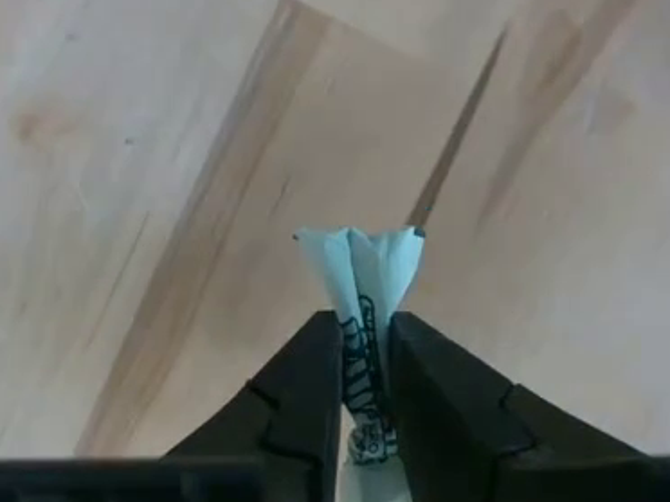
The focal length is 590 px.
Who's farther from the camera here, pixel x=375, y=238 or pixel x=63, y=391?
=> pixel x=63, y=391
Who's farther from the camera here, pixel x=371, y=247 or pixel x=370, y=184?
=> pixel x=370, y=184
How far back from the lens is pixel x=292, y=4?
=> 0.116 metres
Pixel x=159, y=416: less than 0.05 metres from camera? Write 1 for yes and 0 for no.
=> 0
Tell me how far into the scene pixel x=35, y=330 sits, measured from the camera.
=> 0.121 metres
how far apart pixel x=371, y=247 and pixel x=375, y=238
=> 0.002 metres
